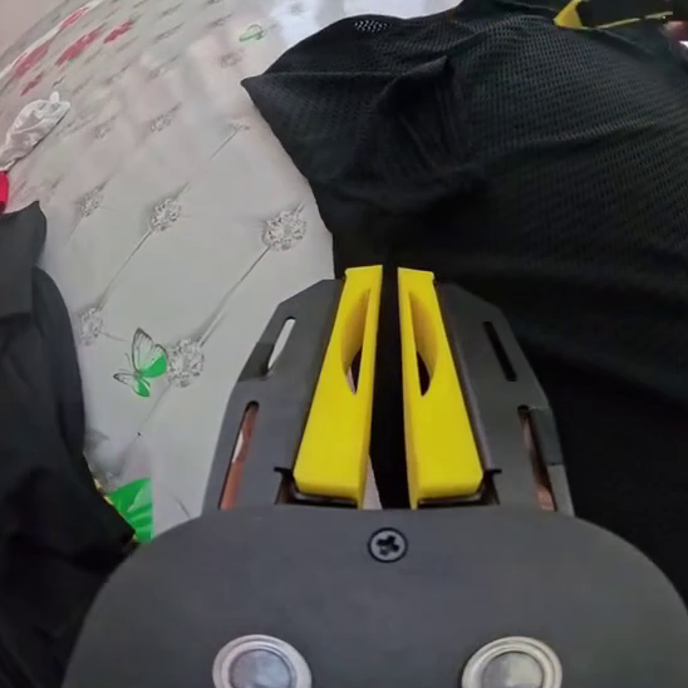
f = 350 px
| distant one of the spot at (560, 254), the spot at (150, 285) | The spot at (150, 285). |
| the spot at (560, 254) / the spot at (354, 141) distance | 19 cm. |
| the spot at (256, 67) distance from lens | 35 cm. |
| 3D distance between the spot at (150, 285) and the spot at (256, 67) | 30 cm. |
| the spot at (684, 249) or the spot at (200, 230) farther away | The spot at (200, 230). |
| d(the spot at (684, 249), the spot at (600, 373)) | 14 cm. |
